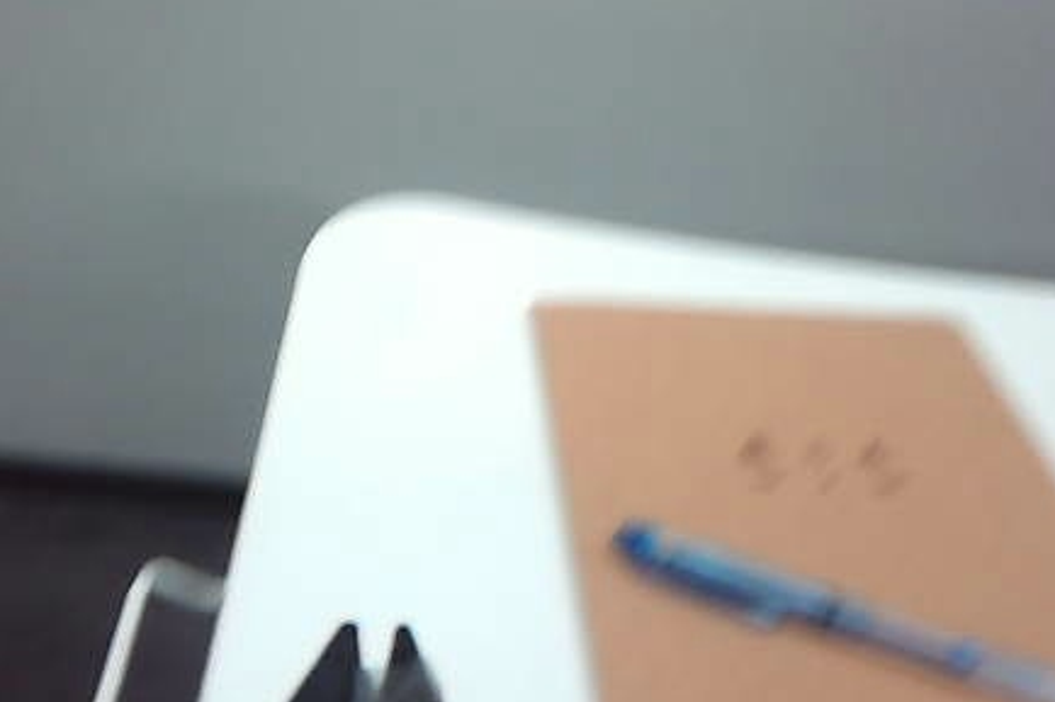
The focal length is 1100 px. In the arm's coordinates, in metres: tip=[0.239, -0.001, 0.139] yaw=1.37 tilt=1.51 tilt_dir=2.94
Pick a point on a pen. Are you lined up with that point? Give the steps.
Pen: at (871, 623)
Going straight down, the gripper lands: below the image
Gap right in the image ~ 0.134 m
Gap up in the image ~ 0.153 m
Image right, in the arm's axes = (cos(yaw), sin(yaw)) = (cos(1.37), sin(1.37)) = (0.199, 0.980)
Image up, in the arm's axes = (-sin(yaw), cos(yaw)) = (-0.980, 0.199)
Move = gap right * image right + gap up * image up = 0.134 * (0.199, 0.980) + 0.153 * (-0.980, 0.199) = (-0.123, 0.162) m
New position = tip + move = (0.239, -0.001) + (-0.123, 0.162) = (0.116, 0.161) m
Distance to move = sqrt((-0.123)**2 + 0.162**2) = 0.203 m
Lined up (within 0.02 m)? 0.203 >= 0.02, so no
